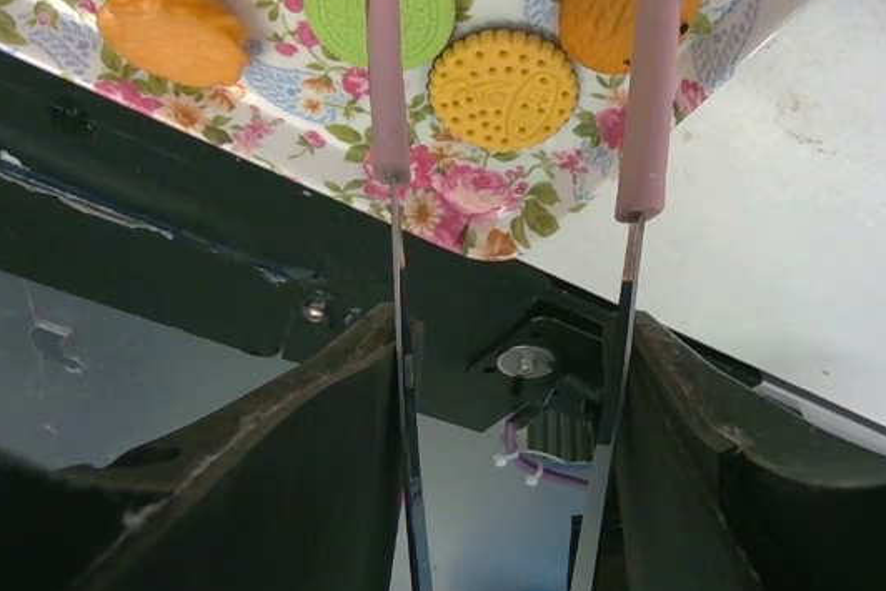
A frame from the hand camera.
Input: Of the orange round cookie at column 505, row 89 and the black frame rail at column 159, row 243, how many sit further right in the photo than the black frame rail at column 159, row 243: none or one?
1: none 2: one
Output: 2
Input: Scanning the image from right to left, is the orange round cookie at column 505, row 89 passed before the black frame rail at column 159, row 243?
1: no 2: yes
Output: 2
